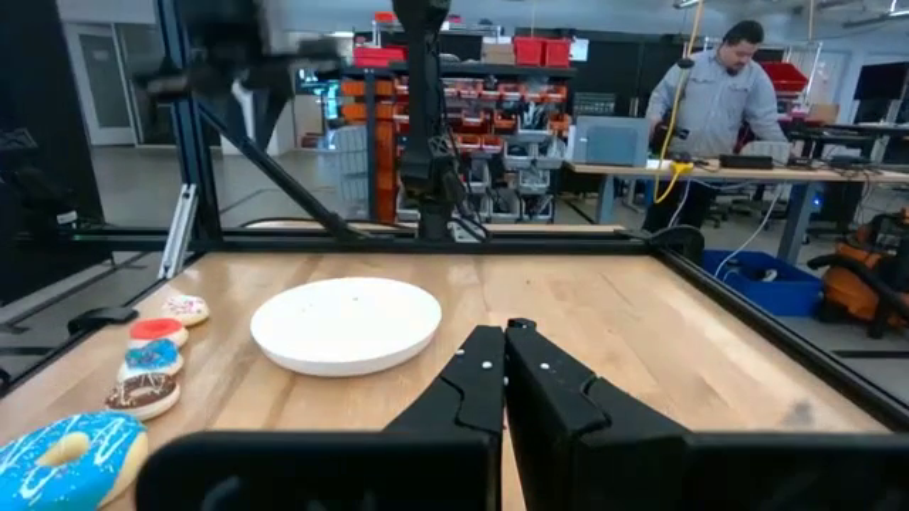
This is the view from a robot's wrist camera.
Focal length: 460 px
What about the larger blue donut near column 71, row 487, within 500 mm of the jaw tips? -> yes
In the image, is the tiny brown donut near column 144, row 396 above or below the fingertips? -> below
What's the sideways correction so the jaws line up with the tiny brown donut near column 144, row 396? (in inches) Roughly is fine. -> left: 10 in
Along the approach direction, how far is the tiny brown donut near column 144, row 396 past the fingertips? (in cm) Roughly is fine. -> 20 cm
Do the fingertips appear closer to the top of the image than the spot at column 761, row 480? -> yes
